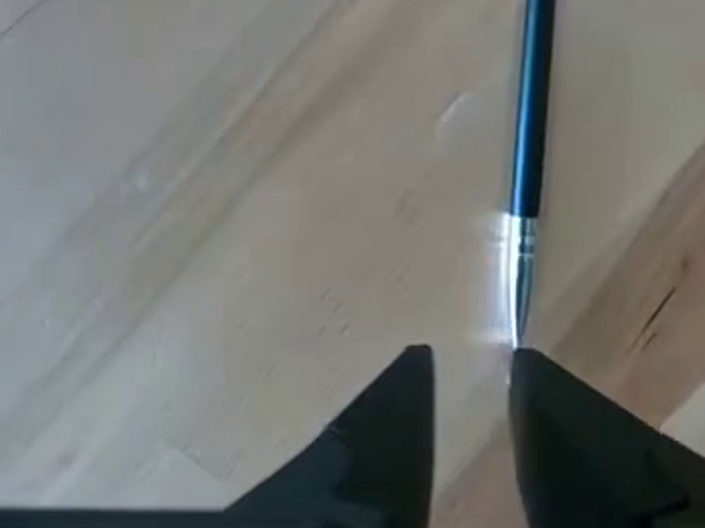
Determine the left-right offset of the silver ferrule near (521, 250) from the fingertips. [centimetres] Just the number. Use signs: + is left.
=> -1.1
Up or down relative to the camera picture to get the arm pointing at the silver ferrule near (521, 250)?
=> up
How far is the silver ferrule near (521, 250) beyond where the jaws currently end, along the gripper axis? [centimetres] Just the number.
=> 3.8
